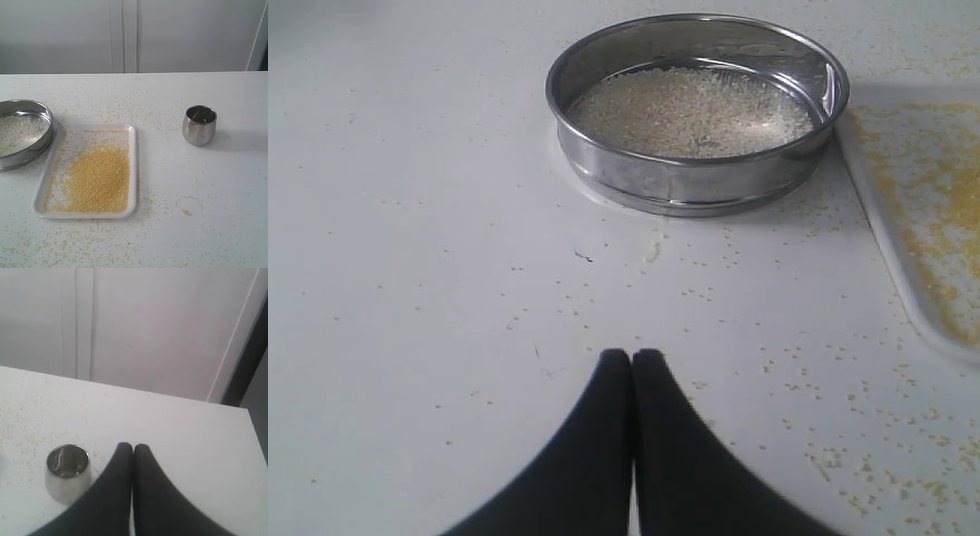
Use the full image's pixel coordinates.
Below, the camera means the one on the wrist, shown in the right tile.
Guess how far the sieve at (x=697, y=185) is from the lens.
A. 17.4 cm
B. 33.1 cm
B

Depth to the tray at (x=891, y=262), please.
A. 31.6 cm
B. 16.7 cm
A

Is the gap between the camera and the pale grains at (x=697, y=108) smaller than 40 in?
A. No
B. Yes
B

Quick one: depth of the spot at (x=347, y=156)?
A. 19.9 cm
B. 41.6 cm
B

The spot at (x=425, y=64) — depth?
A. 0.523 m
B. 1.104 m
A

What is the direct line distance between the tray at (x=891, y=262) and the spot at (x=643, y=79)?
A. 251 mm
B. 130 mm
A

